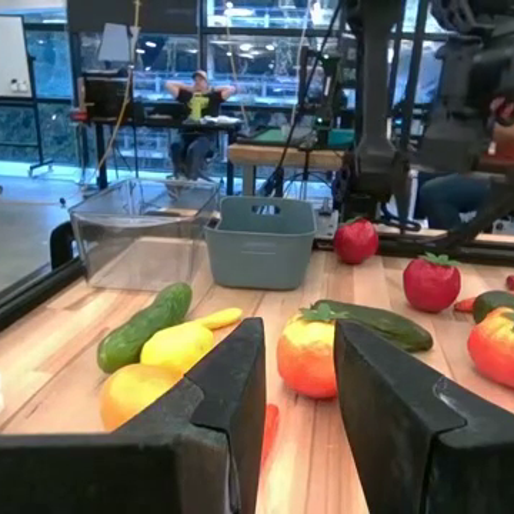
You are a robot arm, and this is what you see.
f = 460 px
[request] Tell me the gap between the fingertips and the orange fruit at 140,383.
[reply] 0.233 m.
